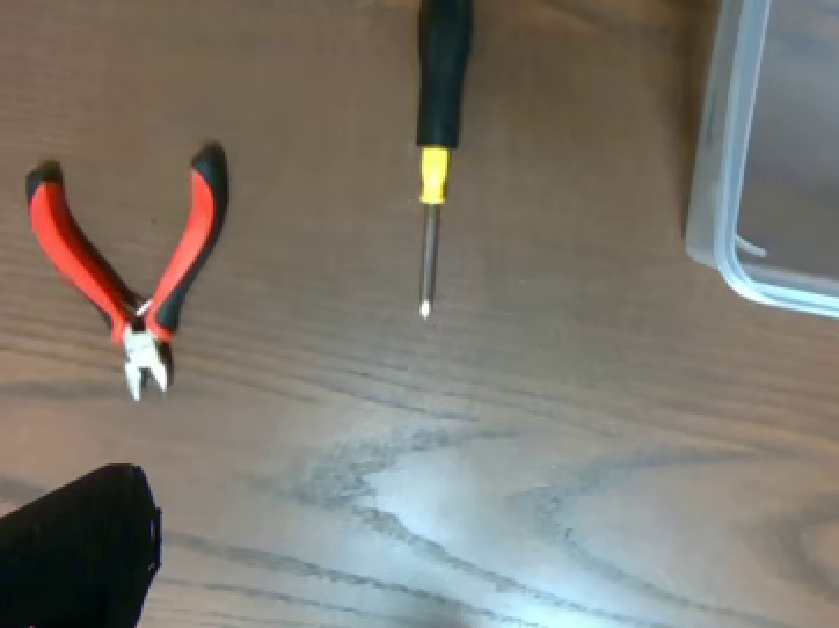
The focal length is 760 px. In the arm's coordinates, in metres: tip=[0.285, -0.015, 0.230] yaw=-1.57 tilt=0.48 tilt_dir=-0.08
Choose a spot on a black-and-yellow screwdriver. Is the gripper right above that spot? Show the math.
Black-and-yellow screwdriver: at (443, 38)
Going straight down, the gripper lands at: (498, 334)
Error right in the image ≈ -0.026 m
Error up in the image ≈ 0.130 m
Image right, in the arm's axes = (cos(yaw), sin(yaw)) = (cos(-1.57), sin(-1.57)) = (0.001, -1.000)
Image up, in the arm's axes = (-sin(yaw), cos(yaw)) = (1.000, 0.001)
Move = error right × image right + error up × image up = -0.026 × (0.001, -1.000) + 0.130 × (1.000, 0.001) = (0.130, 0.026) m
Goal = tip + move = (0.285, -0.015) + (0.130, 0.026) = (0.415, 0.011) m
Distance to move = √(0.130² + 0.026²) = 0.133 m
Lined up (within 0.02 m)? 0.133 ≥ 0.02, so no
